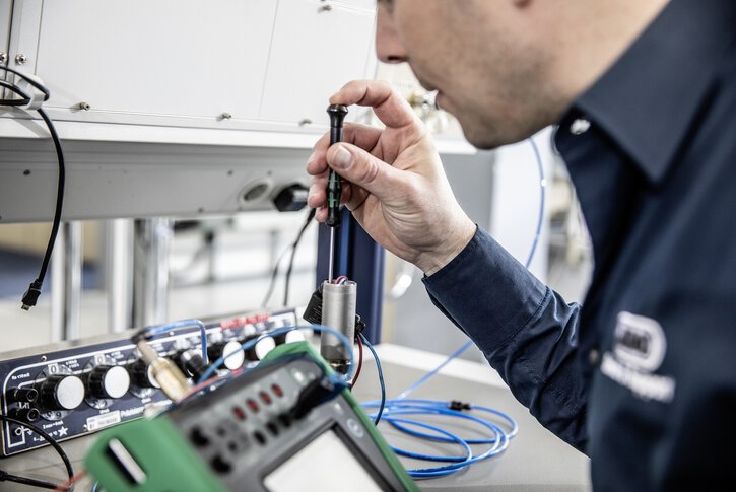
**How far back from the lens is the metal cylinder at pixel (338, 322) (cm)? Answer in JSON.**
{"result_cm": 114.2}

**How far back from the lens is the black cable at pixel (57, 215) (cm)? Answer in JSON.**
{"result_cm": 127.0}

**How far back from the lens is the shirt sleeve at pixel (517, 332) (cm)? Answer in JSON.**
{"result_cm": 123.9}

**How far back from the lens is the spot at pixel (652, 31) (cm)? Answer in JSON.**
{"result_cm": 92.9}

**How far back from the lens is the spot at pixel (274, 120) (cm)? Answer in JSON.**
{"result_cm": 143.4}

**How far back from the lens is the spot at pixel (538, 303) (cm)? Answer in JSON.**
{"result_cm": 124.7}

